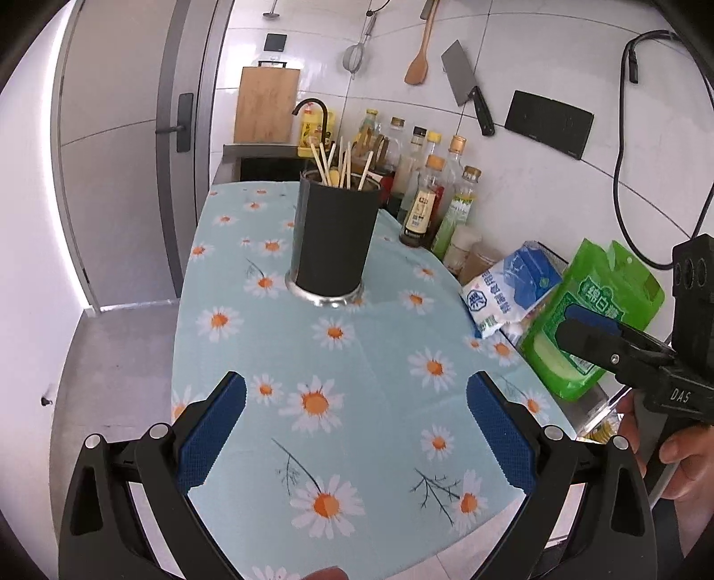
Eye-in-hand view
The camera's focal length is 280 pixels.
<question>Relative to the camera, is the spot at pixel (484,193) nearer than the spot at pixel (207,323)? Yes or no?</question>
<answer>no</answer>
<question>Check whether the distance from the camera to the black cylindrical utensil holder near (333,239) exceeds 7 inches. Yes or no?</question>
<answer>yes</answer>
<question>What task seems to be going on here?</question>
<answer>Someone seems to be using hand-held grippers to handle chopsticks or their holder on a kitchen counter.</answer>
<question>How much extra distance from the camera does the blue-white bag near (509,290) have compared with the spot at pixel (369,353)? (Unit: inches)</question>
<answer>Estimated 2.7 inches.</answer>
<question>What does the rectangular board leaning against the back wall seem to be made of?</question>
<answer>It seems to be made of wood.</answer>
<question>From the camera, how far is the daisy-print tablecloth near (357,357)? (Unit: inches)</question>
<answer>It's 12.6 inches away.</answer>
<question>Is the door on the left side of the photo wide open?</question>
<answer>No, the door looks closed.</answer>
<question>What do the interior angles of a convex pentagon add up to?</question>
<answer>540 degrees</answer>
